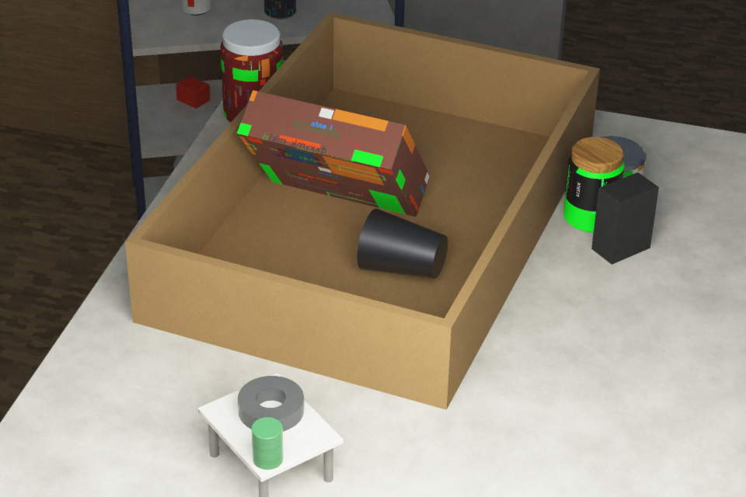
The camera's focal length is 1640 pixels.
From the viewpoint of this photo, the jar at pixel <247, 61> is 2.24 m away.
From the viewpoint of this photo, pixel <306, 133> is 2.02 m away.
From the viewpoint of this photo, the cylinder at pixel <267, 443> is 1.65 m away.
From the viewpoint of this photo, pixel <744, 145> is 2.30 m away.
From the viewpoint of this photo, the cup at pixel <400, 247> is 1.99 m away.
